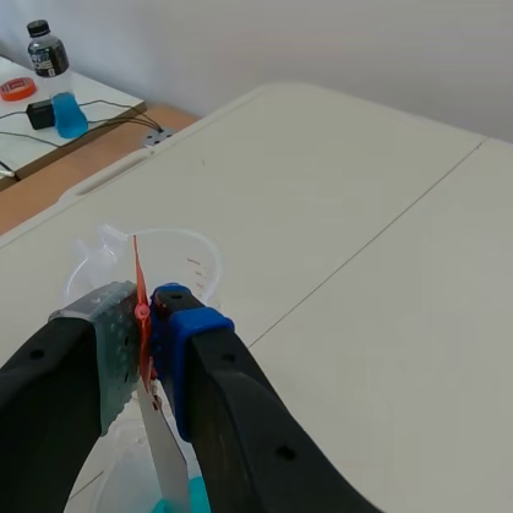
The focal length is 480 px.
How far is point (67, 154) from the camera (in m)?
1.007
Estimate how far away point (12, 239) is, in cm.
45.9
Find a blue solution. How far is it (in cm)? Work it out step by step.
Position in the image: (70, 119)
Endpoints: (56, 95), (77, 136)
Size in the image = sqrt((77 - 56)**2 + (136 - 95)**2) = 46 px
True size ~ 9.2 cm
Depth = focal length * true size / size in the image = 480 * 9.2 / 46 = 96.0 cm
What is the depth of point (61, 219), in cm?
46.9
